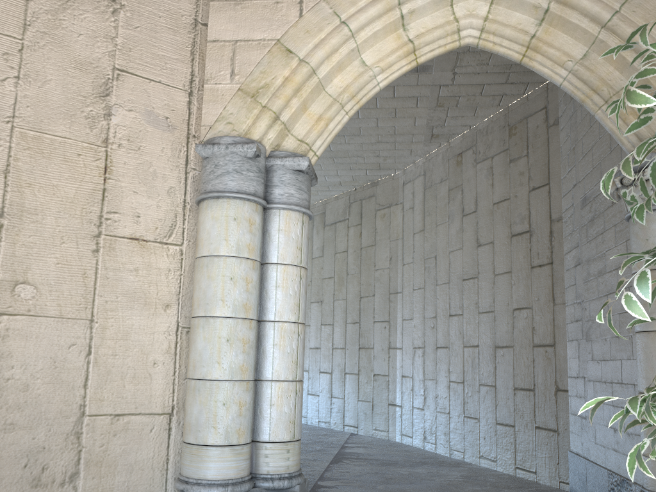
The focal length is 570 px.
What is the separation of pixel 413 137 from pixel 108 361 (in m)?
4.74

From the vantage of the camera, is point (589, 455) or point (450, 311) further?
point (450, 311)

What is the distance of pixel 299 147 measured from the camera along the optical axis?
7.91 feet

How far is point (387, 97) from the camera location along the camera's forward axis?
526 centimetres

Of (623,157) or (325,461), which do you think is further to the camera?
(325,461)

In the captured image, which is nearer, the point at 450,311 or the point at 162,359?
the point at 162,359

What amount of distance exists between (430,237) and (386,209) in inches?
44.3

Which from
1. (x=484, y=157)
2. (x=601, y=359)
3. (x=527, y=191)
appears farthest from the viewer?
(x=484, y=157)

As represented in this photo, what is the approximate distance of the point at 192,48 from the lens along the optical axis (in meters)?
2.48

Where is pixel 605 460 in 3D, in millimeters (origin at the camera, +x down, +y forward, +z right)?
(1188, 3577, 1751)

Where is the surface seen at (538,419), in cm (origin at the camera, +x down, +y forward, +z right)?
(120, 463, 172)

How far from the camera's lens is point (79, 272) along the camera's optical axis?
211 centimetres

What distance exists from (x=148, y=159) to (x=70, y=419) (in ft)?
3.42

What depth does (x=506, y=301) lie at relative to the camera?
5.13 m

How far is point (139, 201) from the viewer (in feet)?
7.44

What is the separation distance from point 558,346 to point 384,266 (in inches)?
122

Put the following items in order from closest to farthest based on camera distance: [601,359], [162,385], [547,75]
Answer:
[162,385], [547,75], [601,359]

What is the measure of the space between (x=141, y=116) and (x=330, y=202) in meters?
6.24

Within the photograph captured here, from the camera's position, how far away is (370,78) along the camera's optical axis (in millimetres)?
2439

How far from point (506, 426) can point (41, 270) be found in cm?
415

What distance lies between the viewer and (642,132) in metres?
2.26

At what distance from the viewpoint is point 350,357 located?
7655 millimetres

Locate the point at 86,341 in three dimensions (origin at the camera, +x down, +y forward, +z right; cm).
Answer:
(26, 210, -89)
